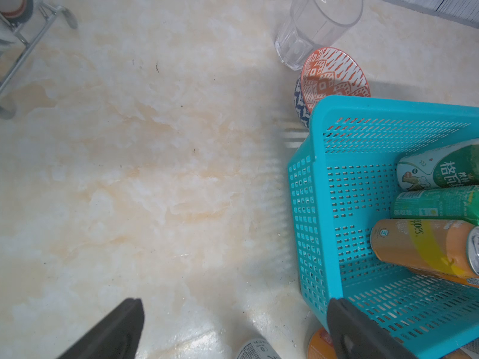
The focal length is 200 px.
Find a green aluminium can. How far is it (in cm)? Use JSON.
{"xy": [466, 198], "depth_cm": 24.9}
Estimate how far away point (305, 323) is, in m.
0.279
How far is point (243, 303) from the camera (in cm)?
25.5
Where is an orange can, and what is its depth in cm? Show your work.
Location: (451, 247)
Edge pixels: (429, 271), (438, 219)
Size in pixels = √((438 − 429)² + (271 − 219)²) = 53 px
Real size ≈ 6.1 cm
Distance from the camera = focal length × real size / size in pixels = 200 × 6.1 / 53 = 23.0 cm
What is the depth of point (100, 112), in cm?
22.6
